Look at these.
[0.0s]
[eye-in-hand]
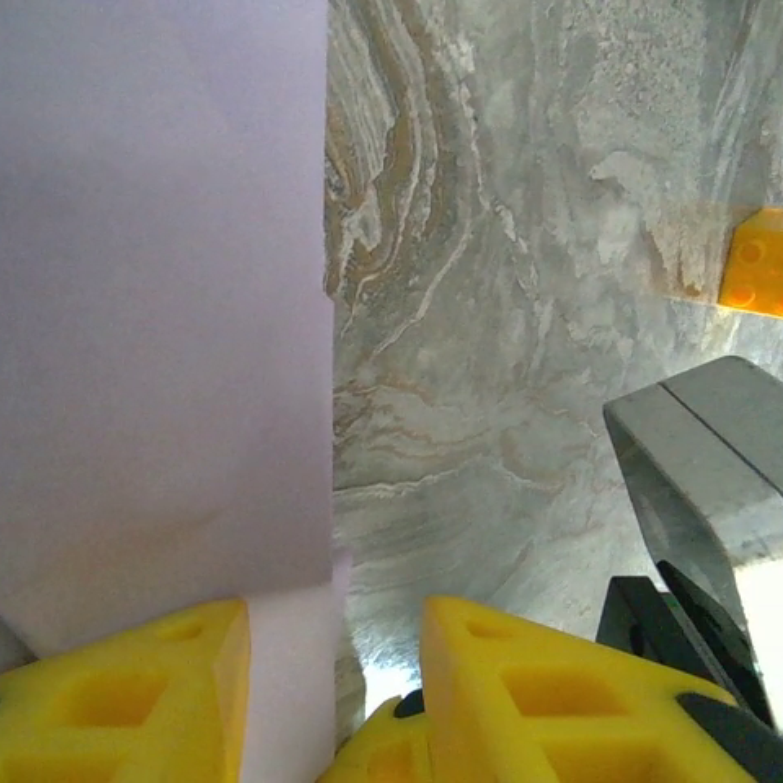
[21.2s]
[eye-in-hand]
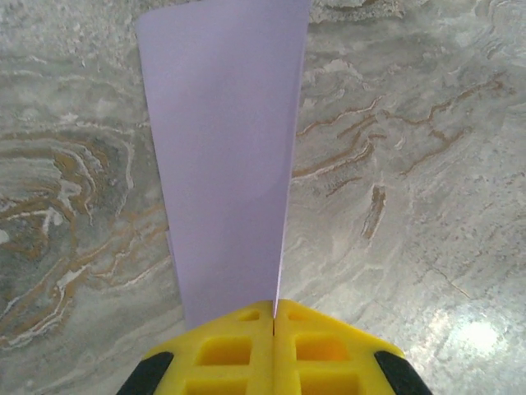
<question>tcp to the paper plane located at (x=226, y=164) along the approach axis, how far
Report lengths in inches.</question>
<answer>2.2</answer>
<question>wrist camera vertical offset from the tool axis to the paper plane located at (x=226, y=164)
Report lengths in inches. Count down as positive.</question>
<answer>-1.1</answer>
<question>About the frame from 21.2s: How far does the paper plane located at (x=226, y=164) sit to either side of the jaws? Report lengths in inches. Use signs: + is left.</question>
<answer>0.7</answer>
